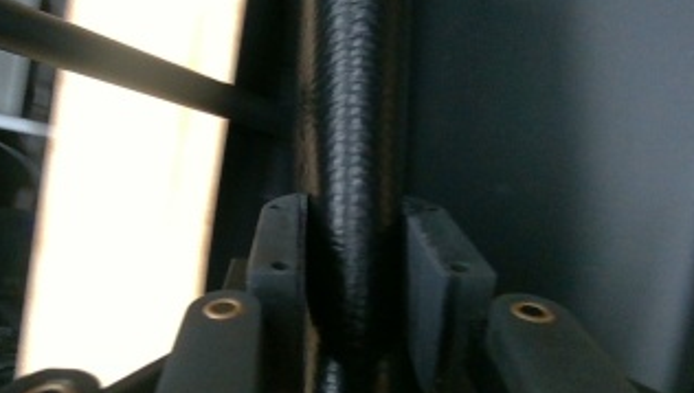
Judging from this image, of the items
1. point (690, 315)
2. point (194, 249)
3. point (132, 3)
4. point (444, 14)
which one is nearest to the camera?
point (690, 315)

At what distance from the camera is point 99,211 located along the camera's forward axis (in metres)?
0.275

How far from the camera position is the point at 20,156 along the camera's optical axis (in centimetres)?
137.8

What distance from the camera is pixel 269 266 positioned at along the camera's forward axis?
78 millimetres

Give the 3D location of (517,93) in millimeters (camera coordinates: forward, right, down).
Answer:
(151, 51, -31)

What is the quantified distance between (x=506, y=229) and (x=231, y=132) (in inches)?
3.86

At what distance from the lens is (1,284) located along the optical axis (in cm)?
144.3

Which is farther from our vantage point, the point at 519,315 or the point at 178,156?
the point at 178,156

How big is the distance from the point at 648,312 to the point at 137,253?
228mm

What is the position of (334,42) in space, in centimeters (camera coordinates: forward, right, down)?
(10.3, -0.3, -3.3)

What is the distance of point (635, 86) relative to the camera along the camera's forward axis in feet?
0.441

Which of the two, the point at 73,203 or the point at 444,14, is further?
the point at 73,203

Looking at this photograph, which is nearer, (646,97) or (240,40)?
(646,97)

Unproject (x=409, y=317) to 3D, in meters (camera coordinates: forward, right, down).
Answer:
(0.093, 0.012, 0.023)

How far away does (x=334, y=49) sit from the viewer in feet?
0.336

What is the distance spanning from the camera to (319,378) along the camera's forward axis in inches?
3.68

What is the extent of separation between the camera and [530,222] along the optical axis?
146 mm

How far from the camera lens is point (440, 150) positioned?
0.163 meters

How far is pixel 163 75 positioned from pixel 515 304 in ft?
0.368

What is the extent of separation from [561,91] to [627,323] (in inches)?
2.62

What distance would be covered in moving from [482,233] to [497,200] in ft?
0.037

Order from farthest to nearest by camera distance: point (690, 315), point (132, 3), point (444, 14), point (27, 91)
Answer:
point (27, 91) > point (132, 3) > point (444, 14) > point (690, 315)

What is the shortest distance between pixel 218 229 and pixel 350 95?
0.311 ft
